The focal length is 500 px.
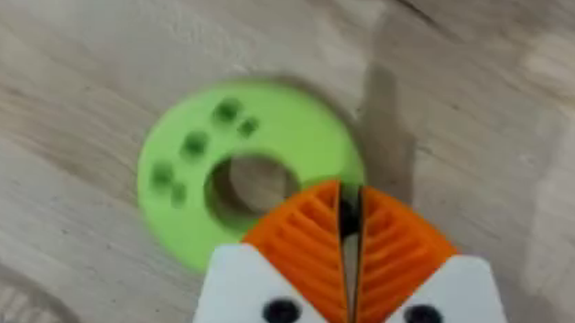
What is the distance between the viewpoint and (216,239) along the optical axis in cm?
20.6

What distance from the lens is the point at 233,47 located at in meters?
0.207

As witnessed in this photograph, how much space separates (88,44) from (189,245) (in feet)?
0.300

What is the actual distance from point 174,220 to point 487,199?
0.131 metres

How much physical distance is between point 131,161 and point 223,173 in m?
0.042

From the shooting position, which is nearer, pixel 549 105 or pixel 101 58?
pixel 549 105

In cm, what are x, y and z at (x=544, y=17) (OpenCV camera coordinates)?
(9.7, -5.5, 18.3)

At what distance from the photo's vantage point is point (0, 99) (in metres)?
0.231

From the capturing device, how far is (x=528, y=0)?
0.183 metres

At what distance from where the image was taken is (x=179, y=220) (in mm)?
206

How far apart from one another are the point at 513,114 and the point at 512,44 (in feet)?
0.091

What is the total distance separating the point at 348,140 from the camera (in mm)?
194

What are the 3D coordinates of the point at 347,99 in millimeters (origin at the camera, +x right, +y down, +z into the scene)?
(25, -25, 205)

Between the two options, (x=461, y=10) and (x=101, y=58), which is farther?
(x=101, y=58)

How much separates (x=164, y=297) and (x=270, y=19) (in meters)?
0.141

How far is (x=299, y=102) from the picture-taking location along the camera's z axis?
19.3 centimetres

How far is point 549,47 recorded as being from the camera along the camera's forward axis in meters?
0.186

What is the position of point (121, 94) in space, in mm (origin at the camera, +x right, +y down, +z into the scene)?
(-69, -28, 221)

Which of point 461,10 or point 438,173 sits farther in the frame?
point 438,173

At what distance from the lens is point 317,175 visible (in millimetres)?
196

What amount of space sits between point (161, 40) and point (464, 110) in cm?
12.5
